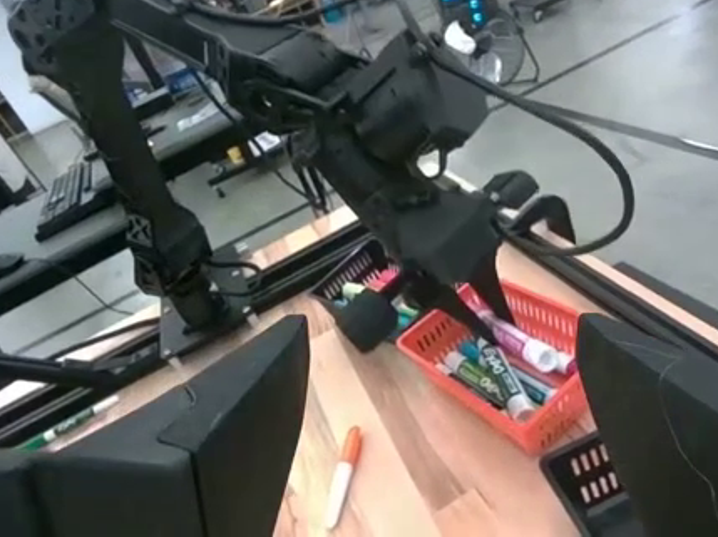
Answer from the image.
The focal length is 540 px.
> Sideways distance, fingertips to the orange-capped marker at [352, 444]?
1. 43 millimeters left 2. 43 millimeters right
1.
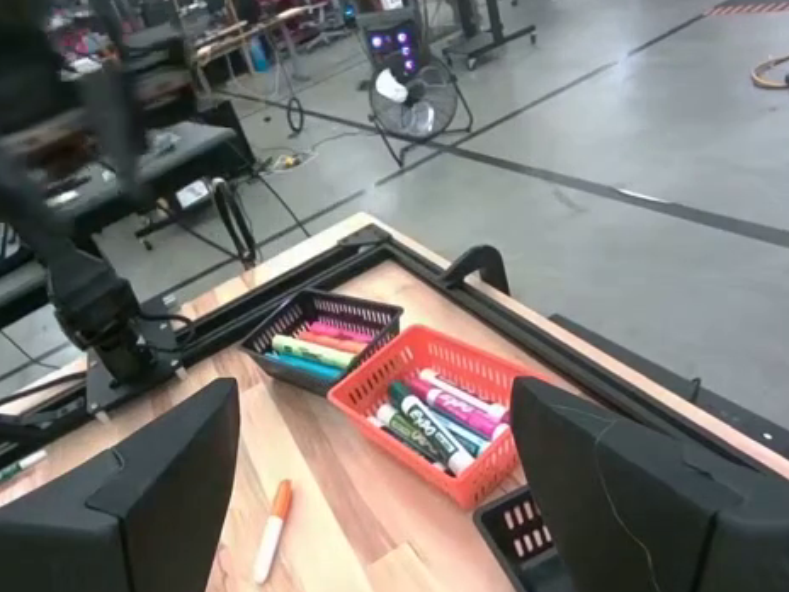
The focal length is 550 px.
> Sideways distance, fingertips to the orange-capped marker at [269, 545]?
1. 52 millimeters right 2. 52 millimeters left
2.
